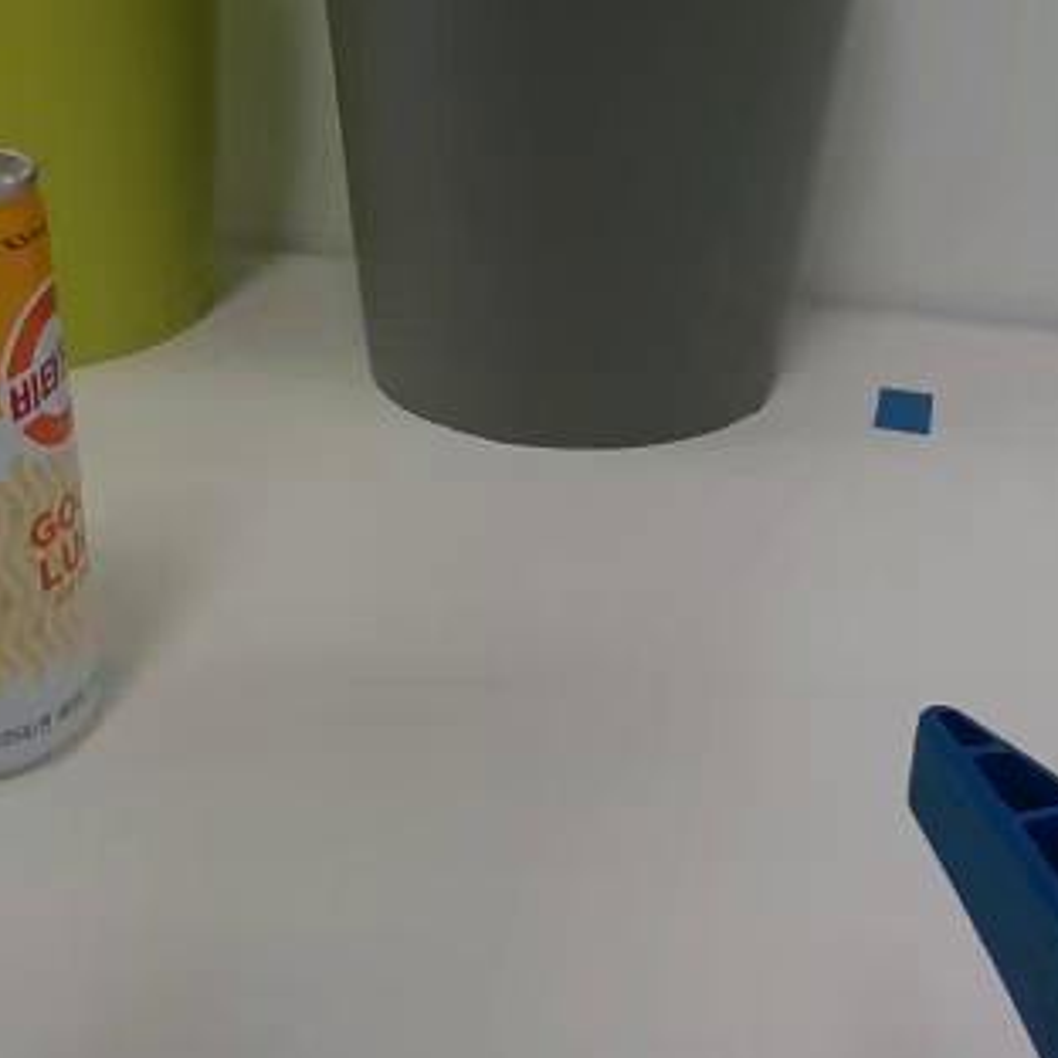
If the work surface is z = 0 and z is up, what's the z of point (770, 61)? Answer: It's 13.1 cm up.
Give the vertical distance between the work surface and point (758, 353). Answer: Its height is 2.4 cm.
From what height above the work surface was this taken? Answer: It's 20.4 cm up.
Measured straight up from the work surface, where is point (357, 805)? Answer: It's 0.0 cm up.
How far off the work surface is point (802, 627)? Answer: Its height is 0.0 cm.
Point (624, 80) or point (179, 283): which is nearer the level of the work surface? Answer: It's point (179, 283).
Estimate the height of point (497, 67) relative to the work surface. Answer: It's 13.0 cm up.
